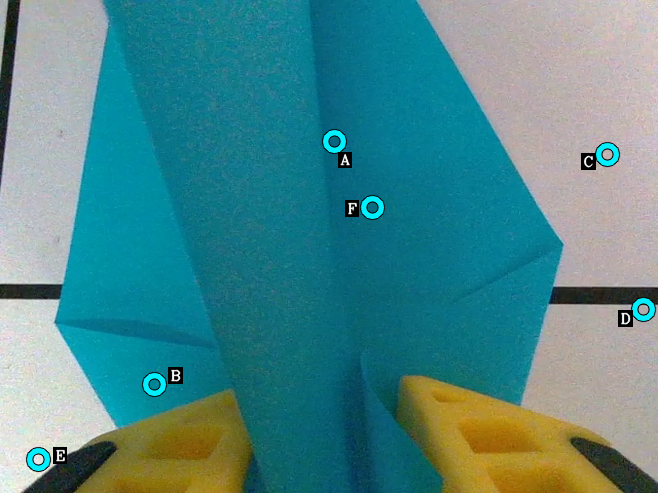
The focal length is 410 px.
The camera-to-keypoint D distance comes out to 4 in.
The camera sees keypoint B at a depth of 4 in.
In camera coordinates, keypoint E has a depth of 4 in.
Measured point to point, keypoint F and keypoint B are 3 in apart.
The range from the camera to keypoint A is 4 in.
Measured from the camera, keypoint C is 4 in away.
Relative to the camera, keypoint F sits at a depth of 4 in.
